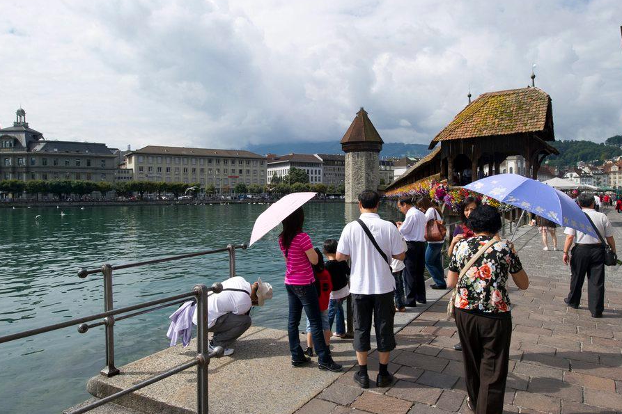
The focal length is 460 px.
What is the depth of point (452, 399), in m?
3.843
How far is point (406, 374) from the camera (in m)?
4.418
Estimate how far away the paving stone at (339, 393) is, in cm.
395.5
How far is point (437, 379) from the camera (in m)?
4.273
